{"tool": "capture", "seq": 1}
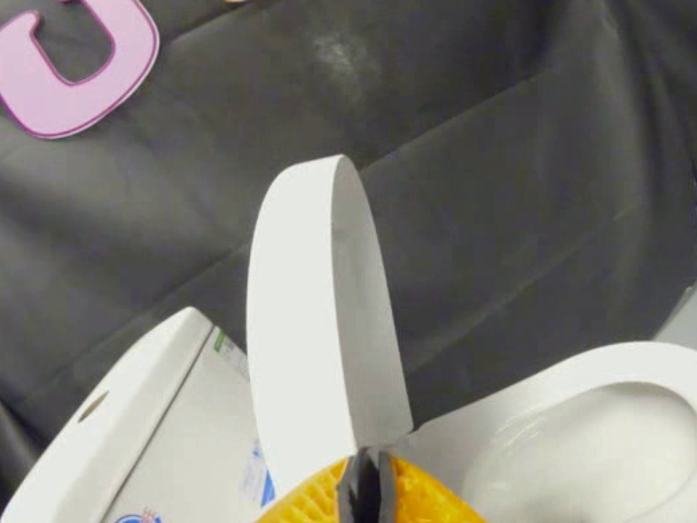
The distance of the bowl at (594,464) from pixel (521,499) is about 107mm.
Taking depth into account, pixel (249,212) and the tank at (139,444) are 422mm apart.
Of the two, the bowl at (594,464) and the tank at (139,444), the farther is the bowl.
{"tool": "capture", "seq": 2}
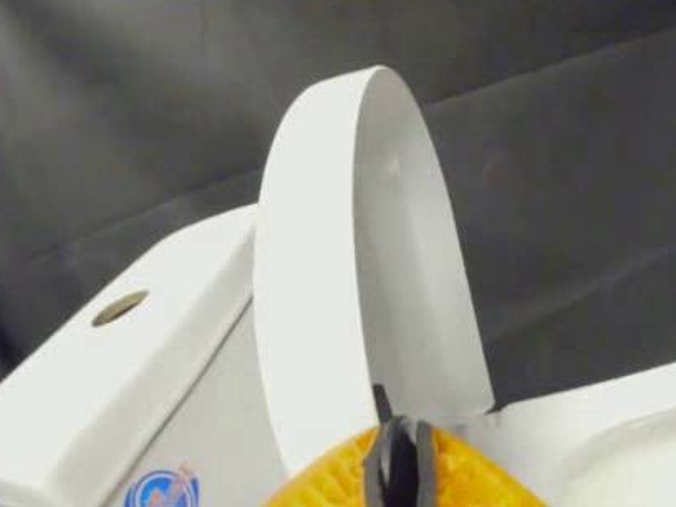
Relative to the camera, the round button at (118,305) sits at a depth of 365mm.
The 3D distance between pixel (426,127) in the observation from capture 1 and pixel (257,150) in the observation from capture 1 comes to 270mm.
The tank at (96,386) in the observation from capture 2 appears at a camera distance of 242mm.
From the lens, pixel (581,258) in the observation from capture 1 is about 778mm away.
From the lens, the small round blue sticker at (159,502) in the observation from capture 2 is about 229mm away.
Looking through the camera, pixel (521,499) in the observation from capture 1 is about 442mm away.
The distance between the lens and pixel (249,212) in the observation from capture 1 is 626mm.
